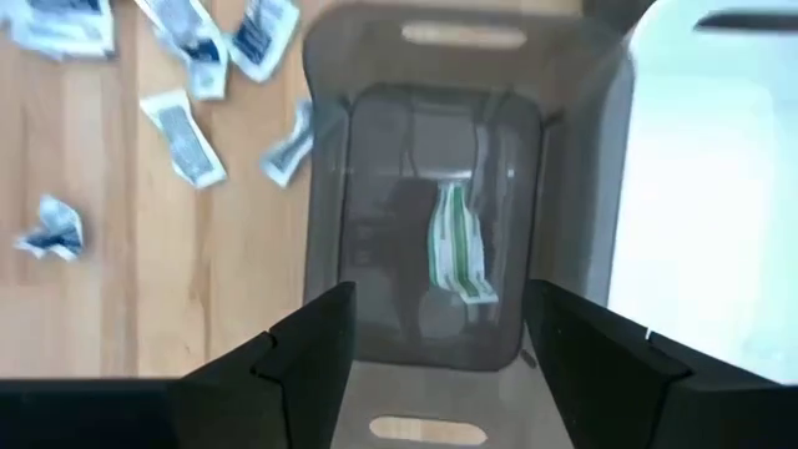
Moving the thin white packet at pixel (283,156) over to the white printed paper packet at pixel (455,248) requires a horizontal shift in the frame to the right.
Vertical direction of the white printed paper packet at pixel (455,248) from the thin white packet at pixel (283,156) in the frame: down
In the frame, the small white packet at pixel (197,166) relative to the white printed paper packet at pixel (455,248) is on the left.
Looking at the image, the small white packet at pixel (197,166) is positioned relative to the white printed paper packet at pixel (455,248) in this vertical direction: up.
